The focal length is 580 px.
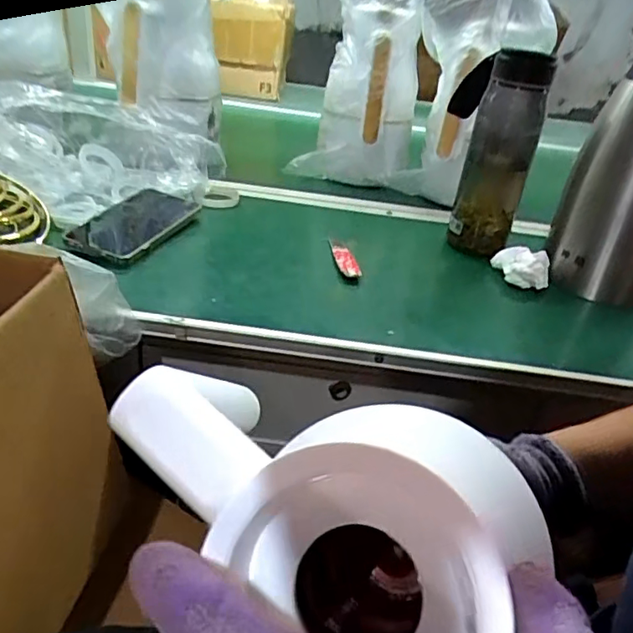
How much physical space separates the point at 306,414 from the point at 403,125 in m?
0.55

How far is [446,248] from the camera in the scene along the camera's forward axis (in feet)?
2.43

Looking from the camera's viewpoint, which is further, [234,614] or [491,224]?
[491,224]

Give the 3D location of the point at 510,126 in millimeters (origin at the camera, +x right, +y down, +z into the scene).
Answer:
(222, -218, 658)

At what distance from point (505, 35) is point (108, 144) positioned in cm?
55.9

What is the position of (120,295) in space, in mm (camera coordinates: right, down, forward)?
(-167, -18, 490)

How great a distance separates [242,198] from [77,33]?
26.25 inches

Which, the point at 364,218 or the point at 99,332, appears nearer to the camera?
the point at 99,332

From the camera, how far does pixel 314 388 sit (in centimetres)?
56.3

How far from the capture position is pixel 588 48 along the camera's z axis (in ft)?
8.04

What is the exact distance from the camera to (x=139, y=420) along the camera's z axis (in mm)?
195

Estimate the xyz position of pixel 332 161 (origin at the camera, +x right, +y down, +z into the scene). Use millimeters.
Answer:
(26, -250, 927)

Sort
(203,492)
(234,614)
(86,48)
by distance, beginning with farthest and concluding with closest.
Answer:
(86,48) > (203,492) > (234,614)

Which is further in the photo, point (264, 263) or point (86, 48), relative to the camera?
point (86, 48)

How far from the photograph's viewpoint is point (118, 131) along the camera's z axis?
0.79 meters

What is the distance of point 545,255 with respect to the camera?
0.64 metres

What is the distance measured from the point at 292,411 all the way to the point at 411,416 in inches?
12.18

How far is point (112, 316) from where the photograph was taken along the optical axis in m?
0.49

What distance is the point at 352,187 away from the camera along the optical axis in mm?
993

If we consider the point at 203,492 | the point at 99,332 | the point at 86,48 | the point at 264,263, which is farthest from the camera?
the point at 86,48

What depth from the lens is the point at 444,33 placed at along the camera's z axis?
29.88 inches

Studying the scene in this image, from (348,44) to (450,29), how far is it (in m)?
0.18

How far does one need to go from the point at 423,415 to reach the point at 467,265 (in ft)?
1.53
